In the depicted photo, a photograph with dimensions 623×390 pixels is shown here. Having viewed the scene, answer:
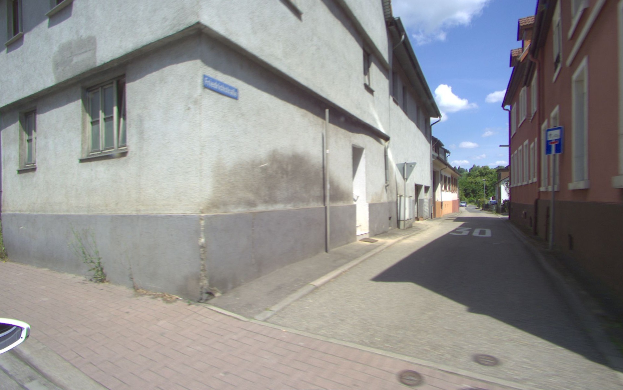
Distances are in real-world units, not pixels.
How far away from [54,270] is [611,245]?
9115 millimetres

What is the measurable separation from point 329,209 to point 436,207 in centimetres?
2310

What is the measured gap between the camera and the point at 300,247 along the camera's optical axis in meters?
6.02

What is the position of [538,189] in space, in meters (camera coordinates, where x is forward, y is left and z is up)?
(11.39, -8.11, 0.38)

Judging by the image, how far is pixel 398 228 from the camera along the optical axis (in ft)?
42.3

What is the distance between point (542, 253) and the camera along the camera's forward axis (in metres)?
7.61

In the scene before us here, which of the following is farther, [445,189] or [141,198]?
[445,189]

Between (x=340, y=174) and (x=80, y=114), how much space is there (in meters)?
5.35

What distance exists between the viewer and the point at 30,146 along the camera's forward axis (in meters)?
7.02

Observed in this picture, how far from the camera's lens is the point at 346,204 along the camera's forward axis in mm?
8043

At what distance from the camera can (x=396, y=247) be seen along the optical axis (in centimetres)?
831

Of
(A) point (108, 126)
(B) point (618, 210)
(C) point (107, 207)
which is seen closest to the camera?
(B) point (618, 210)

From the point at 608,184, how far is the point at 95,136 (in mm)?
8369

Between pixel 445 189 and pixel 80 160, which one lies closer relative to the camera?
pixel 80 160

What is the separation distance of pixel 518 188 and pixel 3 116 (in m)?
23.2

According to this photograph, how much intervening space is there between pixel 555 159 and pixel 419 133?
378 inches

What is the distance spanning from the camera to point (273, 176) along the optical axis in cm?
534

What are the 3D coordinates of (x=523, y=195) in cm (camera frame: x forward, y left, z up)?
(1766, -1171, 31)

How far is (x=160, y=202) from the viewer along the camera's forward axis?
14.5 feet

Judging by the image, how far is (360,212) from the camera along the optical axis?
9.60m

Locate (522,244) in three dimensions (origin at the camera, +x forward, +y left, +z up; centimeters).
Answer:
(911, -603, -121)

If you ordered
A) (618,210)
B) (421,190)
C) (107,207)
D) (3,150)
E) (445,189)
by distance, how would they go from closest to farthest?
1. (618,210)
2. (107,207)
3. (3,150)
4. (421,190)
5. (445,189)

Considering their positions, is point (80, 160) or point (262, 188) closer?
point (262, 188)
